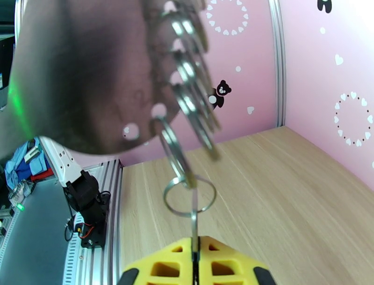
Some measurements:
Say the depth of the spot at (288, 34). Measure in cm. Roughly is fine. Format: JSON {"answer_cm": 63}
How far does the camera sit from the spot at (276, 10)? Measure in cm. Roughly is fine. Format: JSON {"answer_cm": 61}
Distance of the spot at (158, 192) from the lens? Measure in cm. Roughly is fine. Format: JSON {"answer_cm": 54}
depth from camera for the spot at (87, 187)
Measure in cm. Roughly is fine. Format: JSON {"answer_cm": 40}
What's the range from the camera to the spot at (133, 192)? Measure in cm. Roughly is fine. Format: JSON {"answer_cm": 56}
